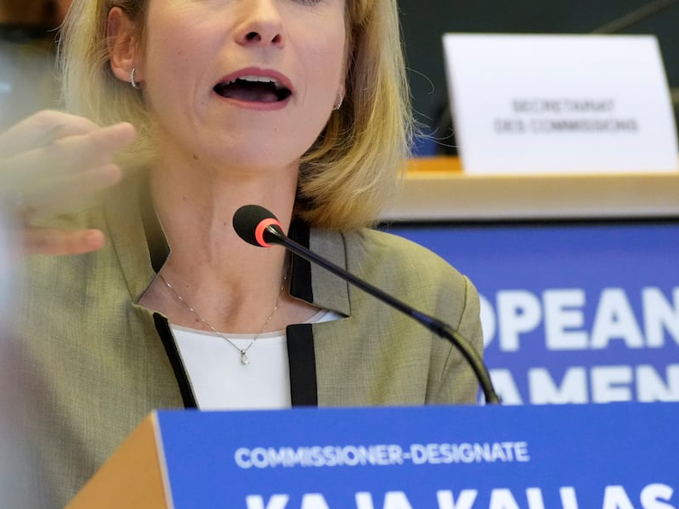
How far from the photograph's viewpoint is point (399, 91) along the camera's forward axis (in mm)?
3339

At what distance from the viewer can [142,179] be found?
3.07 meters

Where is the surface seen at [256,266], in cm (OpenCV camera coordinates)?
(-8, 1, 300)

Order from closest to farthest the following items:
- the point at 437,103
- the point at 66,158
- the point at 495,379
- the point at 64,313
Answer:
1. the point at 66,158
2. the point at 64,313
3. the point at 495,379
4. the point at 437,103

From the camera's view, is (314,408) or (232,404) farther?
(232,404)

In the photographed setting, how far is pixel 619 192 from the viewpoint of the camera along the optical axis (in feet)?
15.0

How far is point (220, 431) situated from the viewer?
1.56 m

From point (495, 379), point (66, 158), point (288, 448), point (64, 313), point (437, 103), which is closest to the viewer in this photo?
point (288, 448)

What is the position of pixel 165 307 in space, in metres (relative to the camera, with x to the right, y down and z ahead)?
(-0.17, 0.05, 2.93)

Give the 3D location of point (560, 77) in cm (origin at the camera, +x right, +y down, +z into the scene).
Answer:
(34, -27, 467)

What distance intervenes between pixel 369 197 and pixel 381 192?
49 millimetres

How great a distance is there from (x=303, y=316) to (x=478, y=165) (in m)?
1.52

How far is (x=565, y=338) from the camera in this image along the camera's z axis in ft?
14.6

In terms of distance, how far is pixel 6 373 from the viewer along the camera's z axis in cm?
274

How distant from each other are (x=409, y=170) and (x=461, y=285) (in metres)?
1.24

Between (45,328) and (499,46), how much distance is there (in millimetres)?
2030

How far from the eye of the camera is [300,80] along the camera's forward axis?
2.89 metres

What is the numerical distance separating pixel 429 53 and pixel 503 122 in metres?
6.49

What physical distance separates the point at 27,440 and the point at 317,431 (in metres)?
1.10

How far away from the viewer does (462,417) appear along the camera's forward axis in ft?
5.46

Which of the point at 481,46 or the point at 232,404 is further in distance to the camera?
the point at 481,46

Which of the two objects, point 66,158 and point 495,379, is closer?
point 66,158

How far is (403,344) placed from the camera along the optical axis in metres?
2.94
